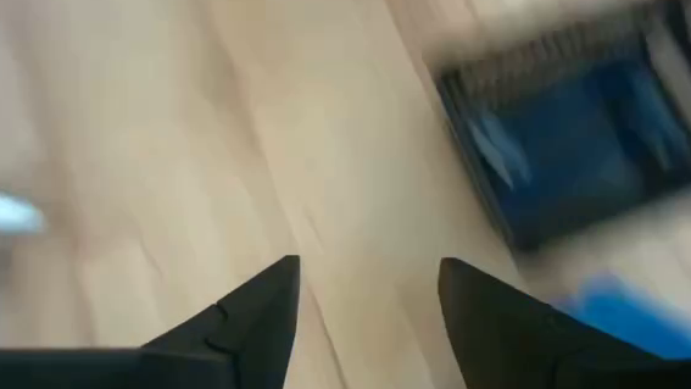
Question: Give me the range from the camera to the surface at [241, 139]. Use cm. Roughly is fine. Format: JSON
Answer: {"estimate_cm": 25}

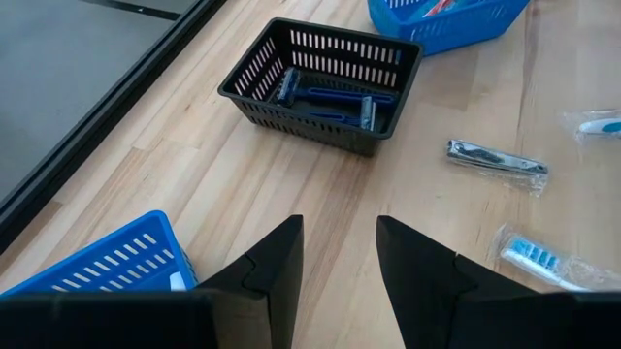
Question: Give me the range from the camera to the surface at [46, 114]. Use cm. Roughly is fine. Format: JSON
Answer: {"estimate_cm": 163}

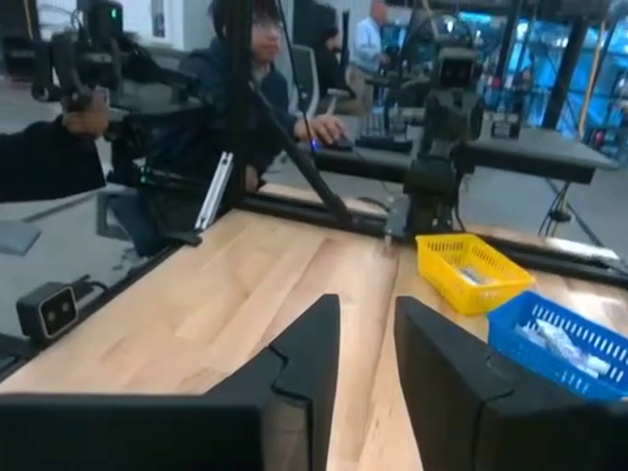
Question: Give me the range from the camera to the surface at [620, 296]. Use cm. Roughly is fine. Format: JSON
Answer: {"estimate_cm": 66}

